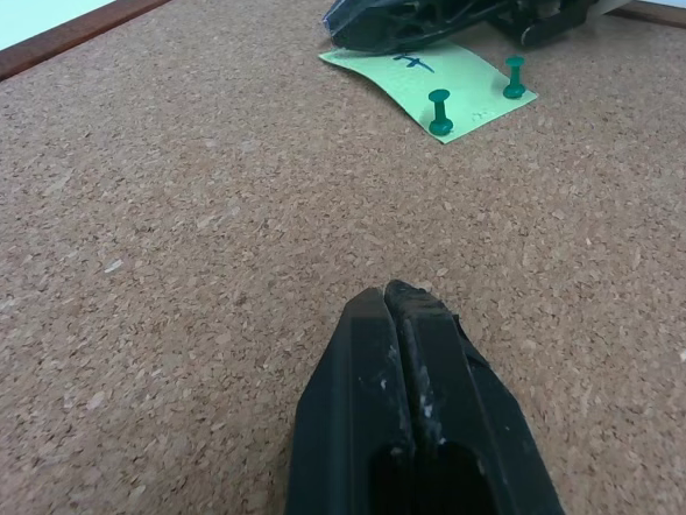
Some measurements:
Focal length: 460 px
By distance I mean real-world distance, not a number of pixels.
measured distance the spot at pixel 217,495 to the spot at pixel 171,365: 3 cm.
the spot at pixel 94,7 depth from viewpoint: 23 cm.
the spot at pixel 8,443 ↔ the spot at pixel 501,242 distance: 12 cm.
